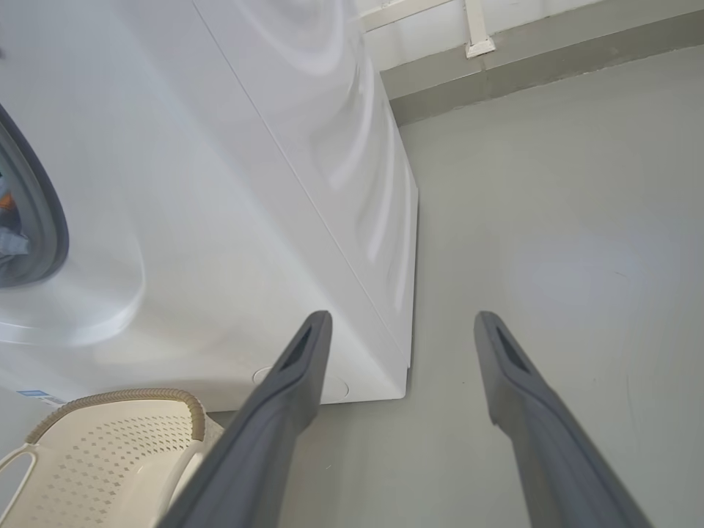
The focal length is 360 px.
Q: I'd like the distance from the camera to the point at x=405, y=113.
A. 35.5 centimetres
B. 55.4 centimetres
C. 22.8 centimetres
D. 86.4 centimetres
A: D.
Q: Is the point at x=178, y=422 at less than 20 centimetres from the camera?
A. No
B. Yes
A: A.
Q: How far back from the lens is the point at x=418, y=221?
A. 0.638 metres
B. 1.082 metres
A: A.
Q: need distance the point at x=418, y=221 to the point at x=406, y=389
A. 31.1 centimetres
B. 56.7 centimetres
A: A.
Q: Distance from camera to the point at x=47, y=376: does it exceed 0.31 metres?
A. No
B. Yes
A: B.
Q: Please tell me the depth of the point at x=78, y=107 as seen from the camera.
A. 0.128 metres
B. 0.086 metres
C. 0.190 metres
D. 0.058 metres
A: C.
